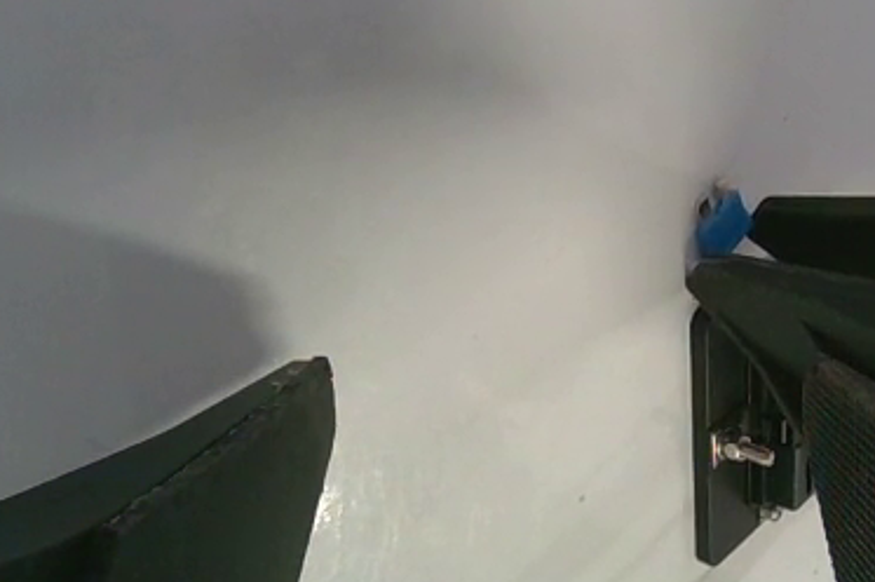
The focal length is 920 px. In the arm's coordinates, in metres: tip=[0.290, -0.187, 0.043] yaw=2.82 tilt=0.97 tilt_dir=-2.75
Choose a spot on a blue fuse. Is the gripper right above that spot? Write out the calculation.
Blue fuse: pixel (721, 231)
Where the gripper would land: (388, 314)
Error right in the picture ≈ 0.106 m
Error up in the picture ≈ -0.005 m, after correcting for the viewing angle (in raw pixels, the point is above the landing spot)
Picture right, in the arm's axes = (cos(yaw), sin(yaw)) = (cos(2.82), sin(2.82)) = (-0.949, 0.316)
Picture up, in the arm's axes = (-sin(yaw), cos(yaw)) = (-0.316, -0.949)
Move = error right × picture right + error up × picture up = 0.106 × (-0.949, 0.316) + (-0.005) × (-0.316, -0.949) = (-0.099, 0.038) m
Goal = tip + move = (0.290, -0.187) + (-0.099, 0.038) = (0.191, -0.149) m
Length of the move = √((-0.099)² + 0.038²) = 0.106 m
Lined up (within 0.02 m)? 0.106 ≥ 0.02, so no
